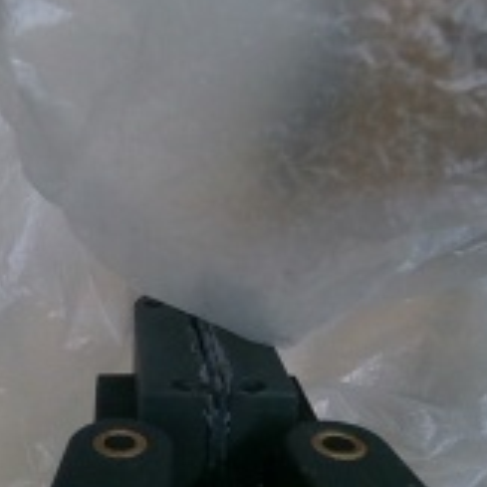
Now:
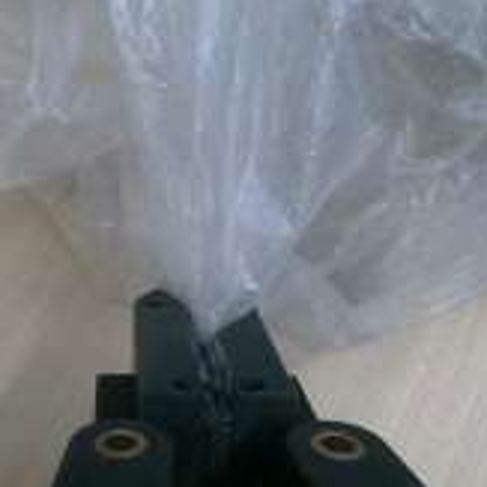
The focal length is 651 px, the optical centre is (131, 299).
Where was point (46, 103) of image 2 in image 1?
out of view
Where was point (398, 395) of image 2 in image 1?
out of view
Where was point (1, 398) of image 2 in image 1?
out of view
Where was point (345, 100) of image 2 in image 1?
out of view
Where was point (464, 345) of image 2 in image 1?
out of view
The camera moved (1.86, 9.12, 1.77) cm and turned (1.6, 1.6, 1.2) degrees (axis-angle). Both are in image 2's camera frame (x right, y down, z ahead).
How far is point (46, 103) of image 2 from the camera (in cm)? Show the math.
Same point in image 1: out of view, so can't triangulate
Depth ≈ 11.1 cm
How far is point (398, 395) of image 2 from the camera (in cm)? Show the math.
Same point in image 1: out of view, so can't triangulate
Depth ≈ 13.8 cm
